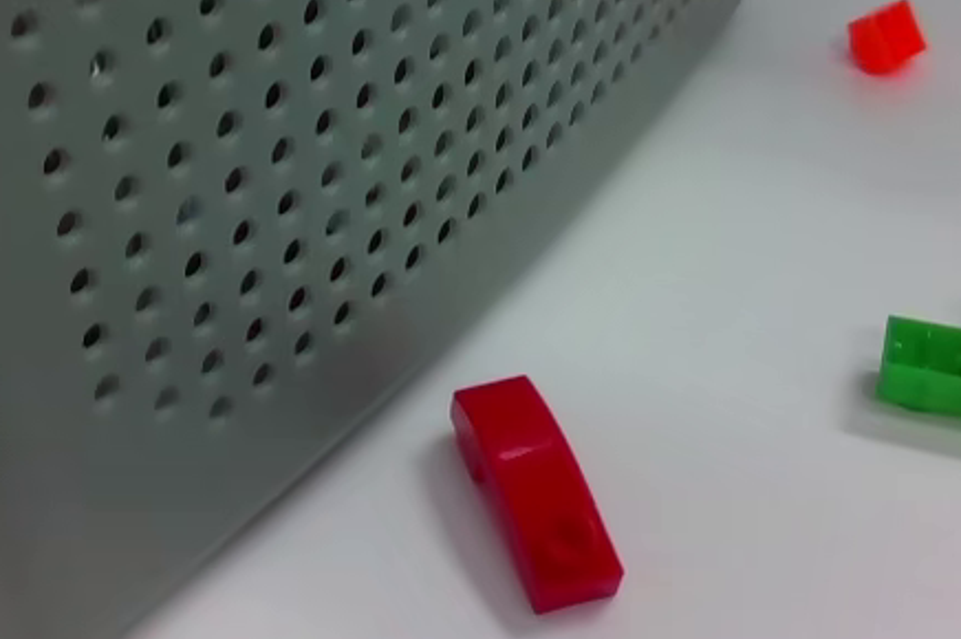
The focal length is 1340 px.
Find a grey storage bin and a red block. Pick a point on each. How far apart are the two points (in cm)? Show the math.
Grey storage bin: pixel (159, 27), depth ≈ 18.3 cm
Red block: pixel (512, 446), depth ≈ 24.8 cm
Gap in the image plane ≈ 8.9 cm
Depth gap = 24.8 - 18.3 = 6.5 cm
Straight-line distance = sqrt(gap in the image plane^2 + depth gap^2) = sqrt(8.9^2 + 6.5^2) = 11.0 cm
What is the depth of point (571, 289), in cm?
30.6
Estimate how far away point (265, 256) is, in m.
0.218
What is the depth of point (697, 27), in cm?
35.1
